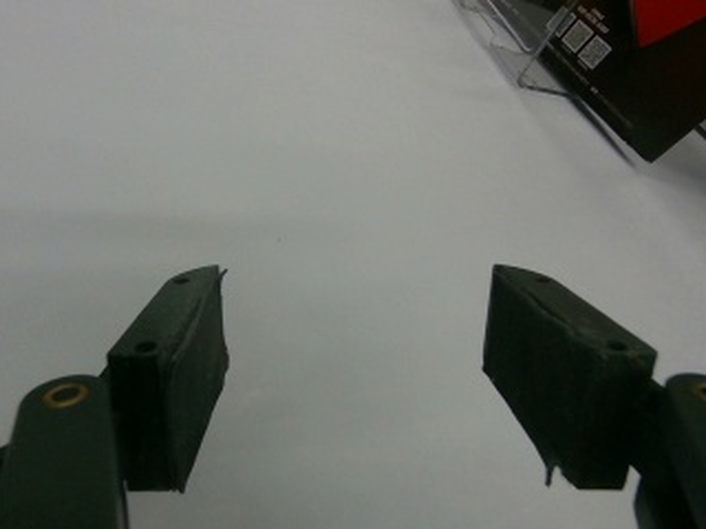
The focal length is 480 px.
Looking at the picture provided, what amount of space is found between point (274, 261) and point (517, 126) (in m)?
0.204

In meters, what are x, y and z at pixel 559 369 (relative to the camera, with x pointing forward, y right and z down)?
(0.079, 0.033, 0.017)

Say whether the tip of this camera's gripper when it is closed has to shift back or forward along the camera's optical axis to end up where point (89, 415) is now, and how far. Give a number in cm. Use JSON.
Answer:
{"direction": "back", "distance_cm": 5.7}

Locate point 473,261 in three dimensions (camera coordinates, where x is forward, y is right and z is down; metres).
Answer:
(0.214, 0.052, -0.001)

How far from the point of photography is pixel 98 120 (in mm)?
172

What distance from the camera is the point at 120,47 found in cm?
19.8

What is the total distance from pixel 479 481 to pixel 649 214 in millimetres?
229

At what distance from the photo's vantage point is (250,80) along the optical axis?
223mm

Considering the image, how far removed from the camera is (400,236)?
0.666 ft

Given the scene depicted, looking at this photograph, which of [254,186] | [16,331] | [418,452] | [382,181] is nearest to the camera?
[16,331]

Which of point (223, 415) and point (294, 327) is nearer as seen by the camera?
point (223, 415)

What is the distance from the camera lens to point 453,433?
0.160 m

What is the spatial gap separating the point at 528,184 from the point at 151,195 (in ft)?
0.650

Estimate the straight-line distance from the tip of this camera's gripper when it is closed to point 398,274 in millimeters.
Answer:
78

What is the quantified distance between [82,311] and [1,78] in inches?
3.99

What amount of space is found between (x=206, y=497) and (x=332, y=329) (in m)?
0.065

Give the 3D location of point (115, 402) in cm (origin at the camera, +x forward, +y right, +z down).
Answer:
(6.4, -3.3, 1.9)

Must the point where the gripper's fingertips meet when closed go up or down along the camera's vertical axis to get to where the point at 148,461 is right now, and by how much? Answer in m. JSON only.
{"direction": "down", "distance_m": 0.021}

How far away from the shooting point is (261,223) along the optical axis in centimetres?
17.6

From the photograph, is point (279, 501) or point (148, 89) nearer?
point (279, 501)

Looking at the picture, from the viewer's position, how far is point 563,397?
0.078 meters

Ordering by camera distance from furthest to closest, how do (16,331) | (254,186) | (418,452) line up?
(254,186) > (418,452) > (16,331)

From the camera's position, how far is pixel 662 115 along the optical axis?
1.072 feet

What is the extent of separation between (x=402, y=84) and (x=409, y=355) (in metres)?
0.172

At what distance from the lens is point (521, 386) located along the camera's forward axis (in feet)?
0.296

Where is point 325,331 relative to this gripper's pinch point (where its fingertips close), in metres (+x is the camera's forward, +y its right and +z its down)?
(0.048, -0.011, 0.015)

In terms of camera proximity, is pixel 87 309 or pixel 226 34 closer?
pixel 87 309
